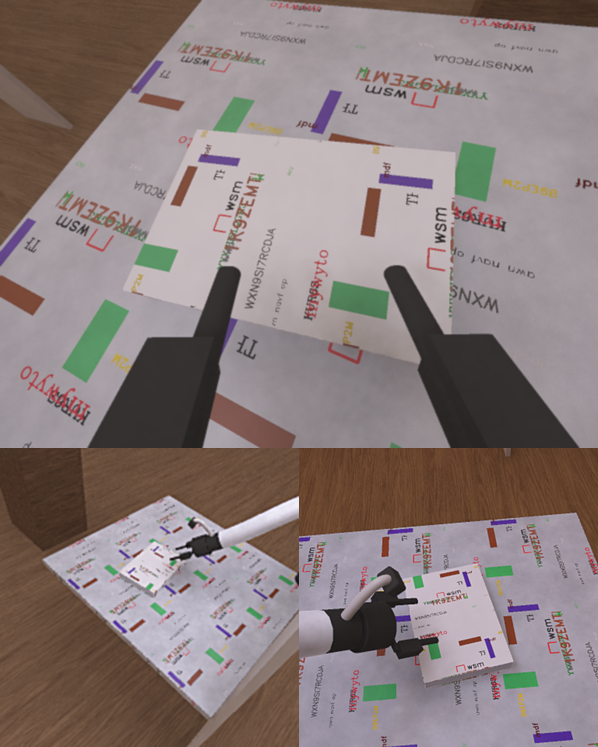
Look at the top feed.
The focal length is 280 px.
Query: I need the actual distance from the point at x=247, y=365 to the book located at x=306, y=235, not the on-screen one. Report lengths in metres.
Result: roughly 0.107 m
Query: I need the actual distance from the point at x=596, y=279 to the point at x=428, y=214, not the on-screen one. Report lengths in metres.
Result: roughly 0.127 m
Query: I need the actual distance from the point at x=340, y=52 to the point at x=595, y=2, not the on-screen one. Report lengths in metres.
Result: roughly 1.336 m
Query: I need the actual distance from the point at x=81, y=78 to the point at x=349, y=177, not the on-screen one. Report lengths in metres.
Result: roughly 2.586 m
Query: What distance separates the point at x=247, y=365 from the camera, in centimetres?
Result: roughly 21.0 cm
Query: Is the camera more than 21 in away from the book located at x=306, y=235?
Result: no
